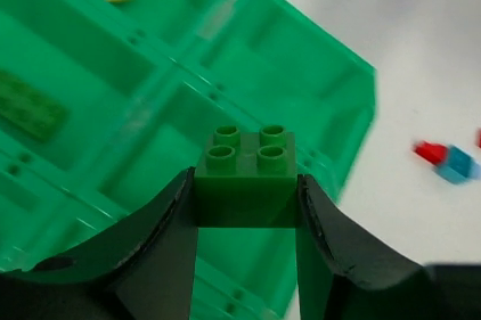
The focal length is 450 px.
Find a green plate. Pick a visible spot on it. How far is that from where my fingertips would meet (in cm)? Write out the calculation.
Where the fingertips would meet: pixel (248, 181), depth ≈ 14.9 cm
Green plate: pixel (19, 104), depth ≈ 34.5 cm
Forward = object depth - fingertip depth = 34.5 - 14.9 = 19.6 cm
Right of the fingertips ≈ -18.6 cm
Down from the fingertips ≈ -3.6 cm
Straight-line distance = √(forward² + right² + down²) = √(19.6² + (-18.6)² + (-3.6)²) = 27.3 cm
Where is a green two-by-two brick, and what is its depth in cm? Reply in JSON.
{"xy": [246, 175], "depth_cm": 13.2}
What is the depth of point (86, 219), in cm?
27.2
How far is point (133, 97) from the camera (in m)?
0.312
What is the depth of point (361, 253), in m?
0.082
